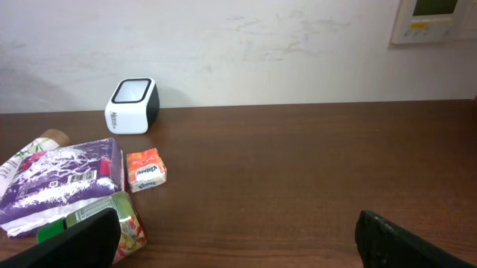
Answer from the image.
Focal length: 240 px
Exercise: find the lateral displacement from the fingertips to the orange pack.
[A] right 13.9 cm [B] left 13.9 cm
B
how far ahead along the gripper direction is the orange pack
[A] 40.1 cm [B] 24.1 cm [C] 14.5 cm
B
